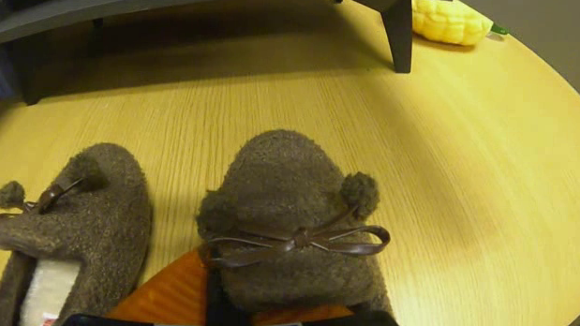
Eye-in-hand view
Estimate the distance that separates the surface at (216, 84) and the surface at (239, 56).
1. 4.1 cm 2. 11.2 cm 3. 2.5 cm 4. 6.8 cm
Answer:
4. 6.8 cm
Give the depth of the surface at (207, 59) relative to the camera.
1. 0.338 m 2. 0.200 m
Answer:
1. 0.338 m
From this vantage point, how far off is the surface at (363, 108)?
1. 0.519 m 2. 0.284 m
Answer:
2. 0.284 m
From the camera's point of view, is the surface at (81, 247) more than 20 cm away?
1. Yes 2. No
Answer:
2. No
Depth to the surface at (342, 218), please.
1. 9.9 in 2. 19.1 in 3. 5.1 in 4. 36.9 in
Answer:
3. 5.1 in
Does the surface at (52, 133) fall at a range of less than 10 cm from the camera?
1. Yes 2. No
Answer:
2. No
